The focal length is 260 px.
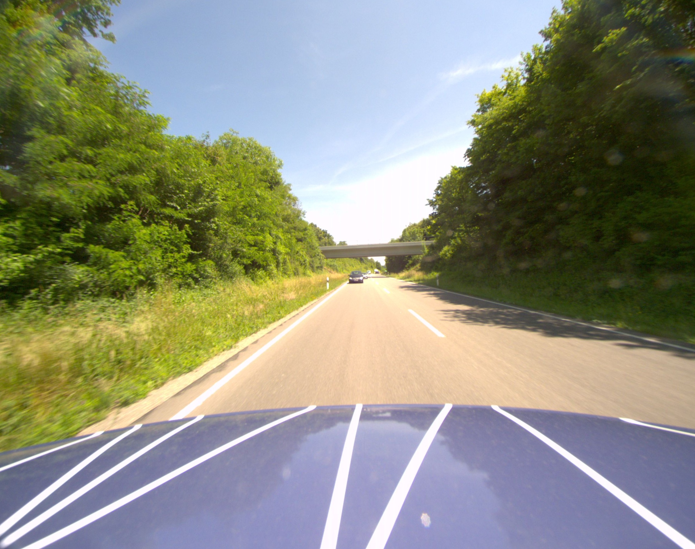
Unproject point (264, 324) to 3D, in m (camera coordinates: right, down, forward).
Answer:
(-2.55, 1.55, 8.35)

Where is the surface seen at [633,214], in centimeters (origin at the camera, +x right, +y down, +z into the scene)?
(1068, -224, 933)

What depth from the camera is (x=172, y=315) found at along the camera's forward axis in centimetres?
722

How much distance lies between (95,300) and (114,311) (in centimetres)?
77

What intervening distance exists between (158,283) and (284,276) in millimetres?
17425

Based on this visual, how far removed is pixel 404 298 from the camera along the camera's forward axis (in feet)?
49.0

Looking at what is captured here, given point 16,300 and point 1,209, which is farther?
point 1,209

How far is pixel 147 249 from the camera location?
10050 millimetres

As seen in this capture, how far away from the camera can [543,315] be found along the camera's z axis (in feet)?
28.9

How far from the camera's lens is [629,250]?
10377mm

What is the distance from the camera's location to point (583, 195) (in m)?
12.5

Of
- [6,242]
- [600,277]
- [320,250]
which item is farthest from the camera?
[320,250]

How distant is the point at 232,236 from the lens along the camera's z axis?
16363 mm

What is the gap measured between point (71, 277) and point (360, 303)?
10.2 meters

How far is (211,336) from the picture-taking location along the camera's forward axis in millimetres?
7212

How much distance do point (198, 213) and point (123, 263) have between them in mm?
3957

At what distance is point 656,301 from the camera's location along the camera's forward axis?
27.5ft

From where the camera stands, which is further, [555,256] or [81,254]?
[555,256]

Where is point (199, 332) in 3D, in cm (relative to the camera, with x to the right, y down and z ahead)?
(-362, 142, 670)

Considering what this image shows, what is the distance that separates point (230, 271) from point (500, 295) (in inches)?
613

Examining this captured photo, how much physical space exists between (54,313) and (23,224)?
256 centimetres

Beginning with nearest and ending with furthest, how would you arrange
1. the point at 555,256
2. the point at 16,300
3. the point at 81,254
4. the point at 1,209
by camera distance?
the point at 16,300
the point at 1,209
the point at 81,254
the point at 555,256

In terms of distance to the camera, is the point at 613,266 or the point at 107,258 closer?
the point at 107,258
